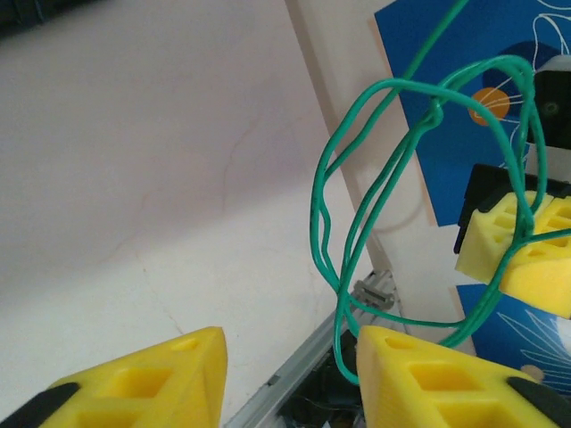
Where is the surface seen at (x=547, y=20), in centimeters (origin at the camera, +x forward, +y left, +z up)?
(50.9, -38.2, 28.3)

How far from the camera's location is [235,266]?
1.443 feet

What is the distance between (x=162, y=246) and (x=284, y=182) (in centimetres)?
23.3

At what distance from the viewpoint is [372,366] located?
77mm

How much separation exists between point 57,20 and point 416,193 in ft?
1.996

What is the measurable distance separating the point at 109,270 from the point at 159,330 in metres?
0.078

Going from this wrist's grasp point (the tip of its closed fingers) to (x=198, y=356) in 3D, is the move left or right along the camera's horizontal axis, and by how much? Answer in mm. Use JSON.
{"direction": "left", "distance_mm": 20}

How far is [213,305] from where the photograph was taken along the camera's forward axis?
0.403 m

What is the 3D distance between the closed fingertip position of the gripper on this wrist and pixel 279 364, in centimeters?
40.5

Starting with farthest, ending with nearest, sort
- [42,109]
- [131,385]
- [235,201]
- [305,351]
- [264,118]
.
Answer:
[264,118] > [305,351] > [235,201] > [42,109] > [131,385]

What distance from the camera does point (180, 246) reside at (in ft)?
1.265

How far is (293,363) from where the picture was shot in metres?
0.478

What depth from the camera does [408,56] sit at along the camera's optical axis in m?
0.625

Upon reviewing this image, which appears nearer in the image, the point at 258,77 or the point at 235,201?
the point at 235,201

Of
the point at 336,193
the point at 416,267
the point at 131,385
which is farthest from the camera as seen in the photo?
the point at 416,267

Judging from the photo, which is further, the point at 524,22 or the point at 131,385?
the point at 524,22

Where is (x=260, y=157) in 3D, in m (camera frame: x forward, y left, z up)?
(0.513, 0.038, 0.082)

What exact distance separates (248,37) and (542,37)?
0.442m

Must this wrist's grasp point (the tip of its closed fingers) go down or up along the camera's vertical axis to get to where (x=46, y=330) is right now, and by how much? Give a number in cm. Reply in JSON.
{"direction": "down", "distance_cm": 5.9}

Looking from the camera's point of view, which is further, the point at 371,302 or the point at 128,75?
the point at 371,302

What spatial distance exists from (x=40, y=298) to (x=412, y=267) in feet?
2.138

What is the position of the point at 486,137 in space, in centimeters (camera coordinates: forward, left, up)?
(59.2, -34.1, 12.9)

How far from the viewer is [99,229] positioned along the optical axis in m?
0.324

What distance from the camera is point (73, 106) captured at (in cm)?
32.7

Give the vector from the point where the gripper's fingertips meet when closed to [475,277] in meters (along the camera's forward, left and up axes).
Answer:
(0.069, -0.086, 0.005)

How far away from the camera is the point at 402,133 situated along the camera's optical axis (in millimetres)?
666

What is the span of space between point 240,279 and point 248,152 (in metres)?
0.179
